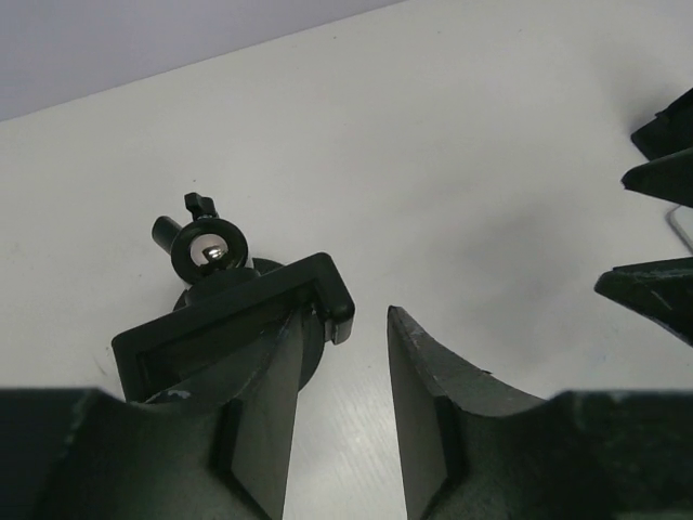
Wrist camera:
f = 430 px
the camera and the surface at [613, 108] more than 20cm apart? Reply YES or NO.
YES
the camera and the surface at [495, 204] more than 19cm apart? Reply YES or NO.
YES
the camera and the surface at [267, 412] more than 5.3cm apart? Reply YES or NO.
YES
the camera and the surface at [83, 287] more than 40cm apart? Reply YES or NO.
NO
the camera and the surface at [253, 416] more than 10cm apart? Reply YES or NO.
NO
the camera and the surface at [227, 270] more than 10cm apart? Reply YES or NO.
YES
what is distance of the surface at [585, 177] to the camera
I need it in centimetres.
40.7cm
